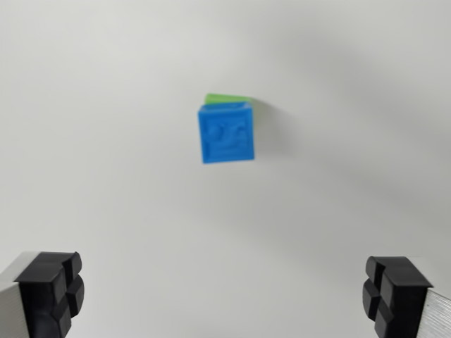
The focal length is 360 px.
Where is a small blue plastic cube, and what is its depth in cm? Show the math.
Pixel: (226, 126)
Endpoints: (224, 104), (229, 160)
Apparent span = √((229 − 224)² + (160 − 104)²) = 56 px
Physical span ≈ 6.0 cm
Depth = focal length × physical span / apparent span = 360 × 6.0 / 56 = 38.6 cm
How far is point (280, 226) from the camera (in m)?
0.50
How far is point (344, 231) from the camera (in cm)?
50.1
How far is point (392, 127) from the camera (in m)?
0.46
